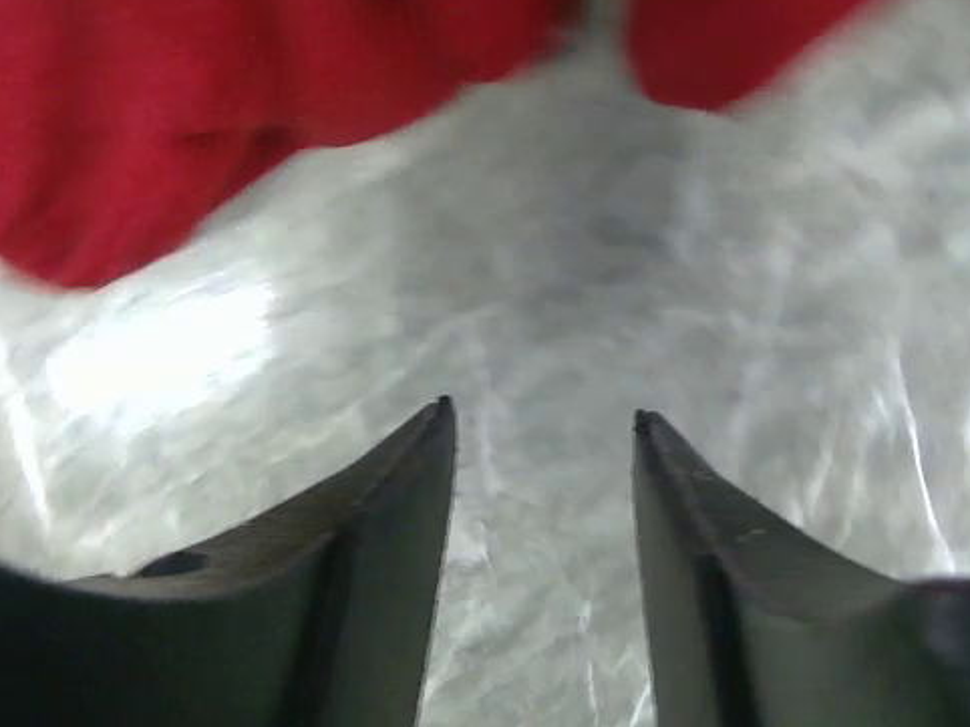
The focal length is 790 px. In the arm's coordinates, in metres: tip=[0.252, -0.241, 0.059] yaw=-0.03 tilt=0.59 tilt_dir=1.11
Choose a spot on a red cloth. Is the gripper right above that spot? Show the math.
Red cloth: pixel (168, 15)
Spot straight below the gripper: (500, 339)
Offset right in the image ≈ -0.062 m
Offset up in the image ≈ 0.073 m
Image right, in the arm's axes = (cos(yaw), sin(yaw)) = (cos(-0.03), sin(-0.03)) = (1.000, -0.030)
Image up, in the arm's axes = (-sin(yaw), cos(yaw)) = (0.030, 1.000)
Move = offset right · image right + offset up · image up = -0.062 · (1.000, -0.030) + 0.073 · (0.030, 1.000) = (-0.060, 0.075) m
New position = tip + move = (0.252, -0.241) + (-0.060, 0.075) = (0.192, -0.166) m
Distance to move = √((-0.060)² + 0.075²) = 0.096 m
Lined up (within 0.02 m)? 0.096 ≥ 0.02, so no
